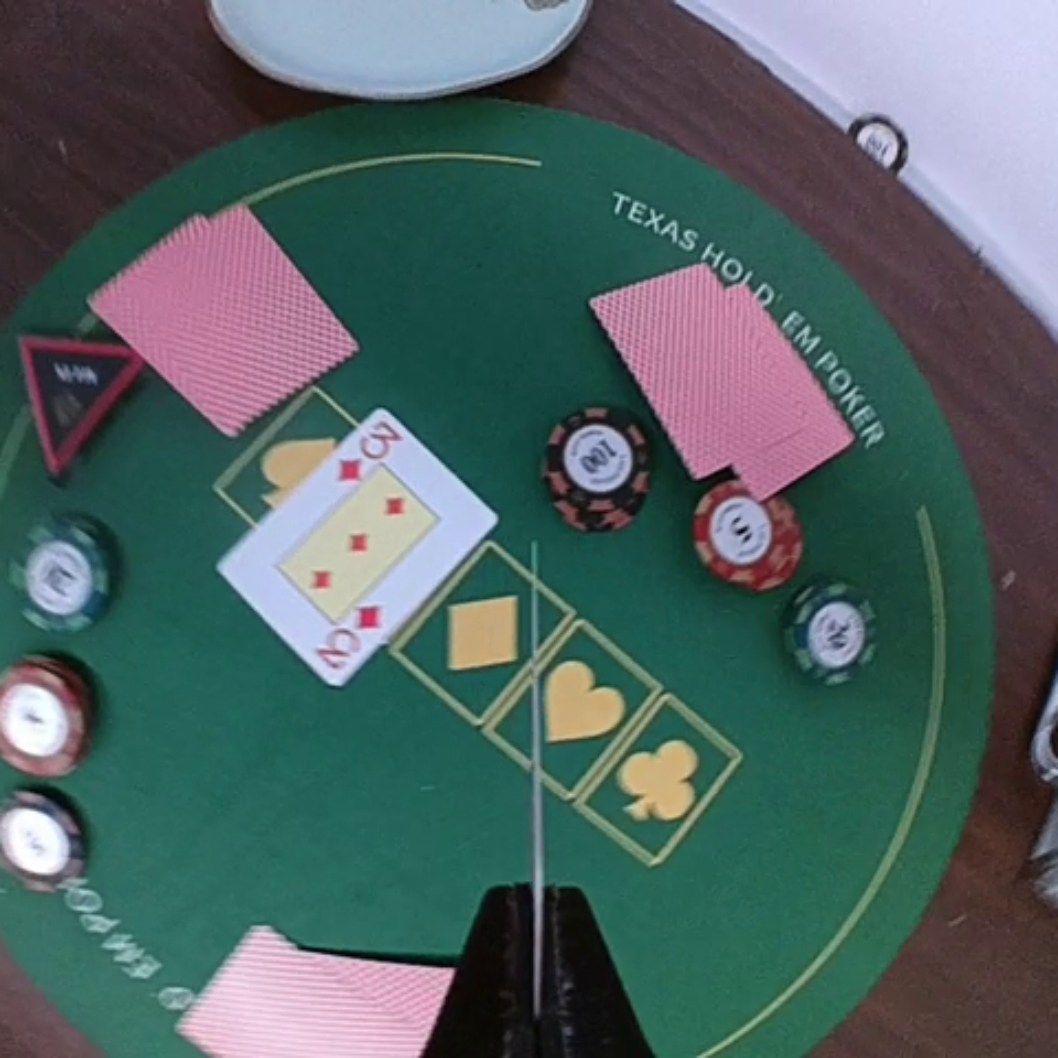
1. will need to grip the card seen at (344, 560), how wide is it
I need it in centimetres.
8.7 cm
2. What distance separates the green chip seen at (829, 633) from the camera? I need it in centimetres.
28.6 cm
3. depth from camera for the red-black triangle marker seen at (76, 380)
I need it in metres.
0.254 m
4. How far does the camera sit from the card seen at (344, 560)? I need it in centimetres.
27.1 cm
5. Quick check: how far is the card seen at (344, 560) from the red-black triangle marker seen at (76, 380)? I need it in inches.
5.1 in
